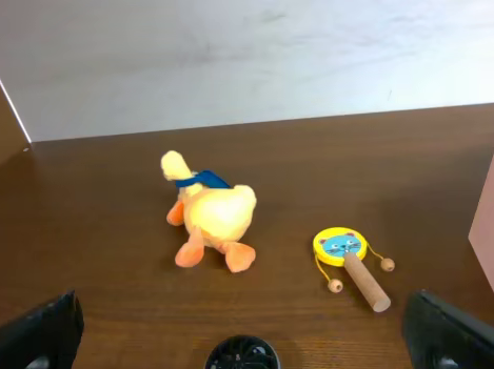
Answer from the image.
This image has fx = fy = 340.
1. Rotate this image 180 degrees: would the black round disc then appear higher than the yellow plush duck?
yes
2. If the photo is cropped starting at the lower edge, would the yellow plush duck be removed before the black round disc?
no
